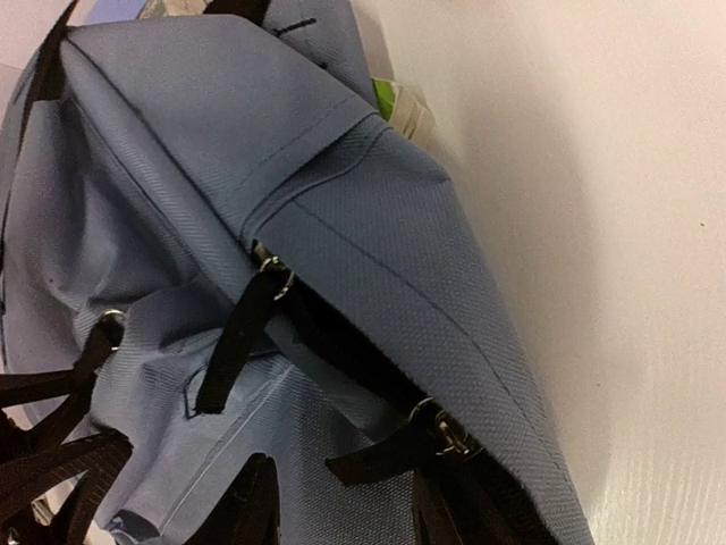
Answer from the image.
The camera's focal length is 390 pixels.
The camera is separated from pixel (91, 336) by 4.3 in.
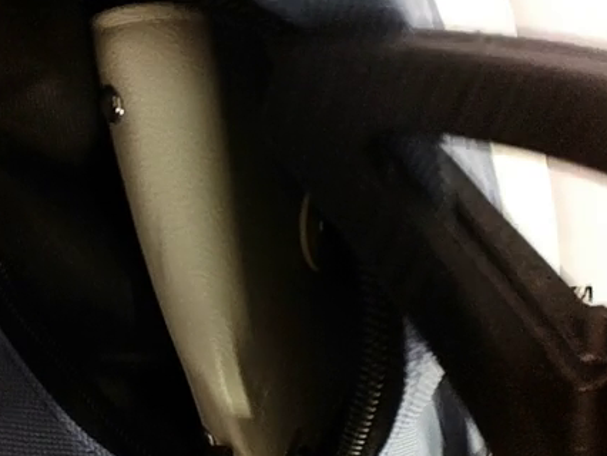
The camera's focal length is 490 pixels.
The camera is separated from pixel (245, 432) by 3.3 in.
